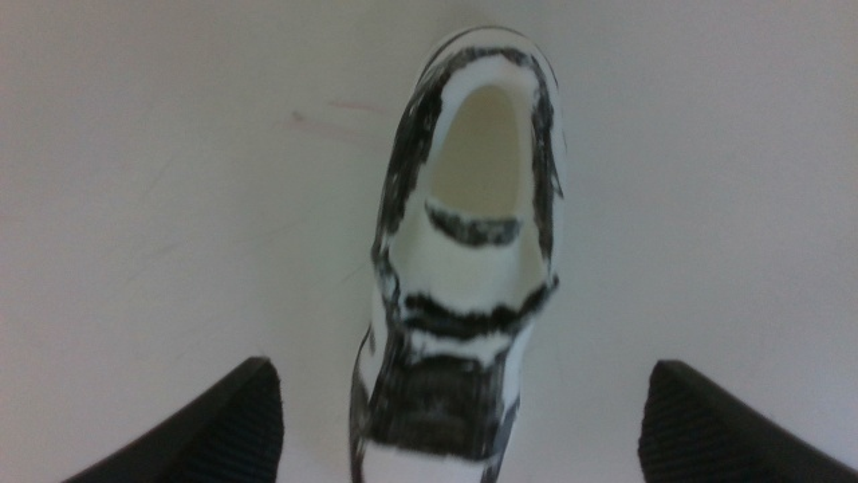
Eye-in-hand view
how far is the shoe @ x=460, y=357 away from the gripper tips
(in meters) -> 0.053
